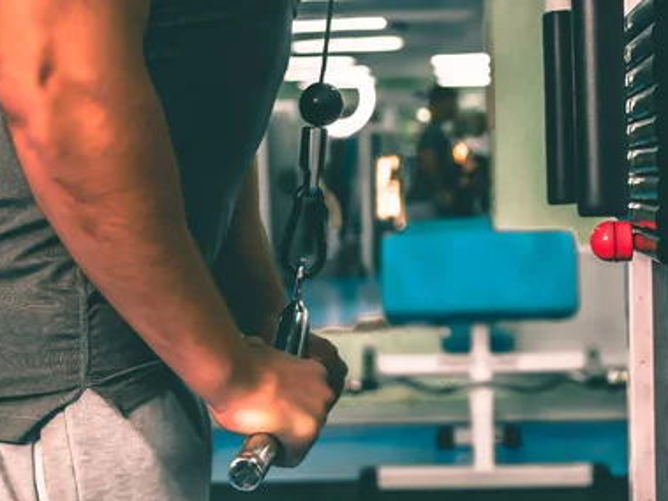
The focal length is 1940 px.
what depth is the metal post located at (653, 473) at
[meters] ~2.20 metres
From this vantage point, how far off is the black metal bar located at (559, 106), in meters? ~1.98 metres
